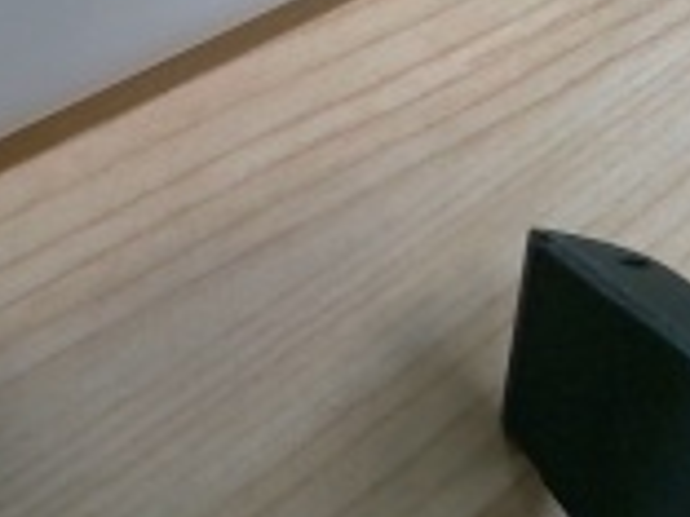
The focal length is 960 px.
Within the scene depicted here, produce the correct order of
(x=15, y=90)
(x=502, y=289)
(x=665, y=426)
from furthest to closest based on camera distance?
(x=502, y=289) → (x=15, y=90) → (x=665, y=426)

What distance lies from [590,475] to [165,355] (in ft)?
0.147

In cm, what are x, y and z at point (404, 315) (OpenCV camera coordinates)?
(0.6, 0.7, 11.6)

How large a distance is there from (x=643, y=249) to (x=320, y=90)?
0.143 ft

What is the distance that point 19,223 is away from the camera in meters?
0.110

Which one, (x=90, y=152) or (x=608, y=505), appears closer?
(x=608, y=505)

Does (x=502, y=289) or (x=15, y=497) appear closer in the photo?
(x=15, y=497)

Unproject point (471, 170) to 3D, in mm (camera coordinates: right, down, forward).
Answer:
(15, -11, 128)

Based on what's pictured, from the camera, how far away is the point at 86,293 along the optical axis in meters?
0.108

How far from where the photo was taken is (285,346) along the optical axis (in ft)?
0.362

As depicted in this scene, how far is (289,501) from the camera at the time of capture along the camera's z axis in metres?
0.102

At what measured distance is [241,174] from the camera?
0.395 ft

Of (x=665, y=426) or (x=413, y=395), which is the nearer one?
(x=665, y=426)

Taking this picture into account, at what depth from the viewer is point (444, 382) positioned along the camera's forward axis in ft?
0.370

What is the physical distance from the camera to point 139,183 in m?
0.117

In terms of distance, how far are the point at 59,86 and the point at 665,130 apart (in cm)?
7.9

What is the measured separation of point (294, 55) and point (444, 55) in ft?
0.067

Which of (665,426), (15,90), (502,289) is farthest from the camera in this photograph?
(502,289)

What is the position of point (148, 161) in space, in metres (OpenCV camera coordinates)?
(-0.025, -0.012, 0.118)

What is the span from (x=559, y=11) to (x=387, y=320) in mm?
57

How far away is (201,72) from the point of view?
0.416 feet

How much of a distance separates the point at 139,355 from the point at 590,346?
0.155 feet

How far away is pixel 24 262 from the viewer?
0.108m
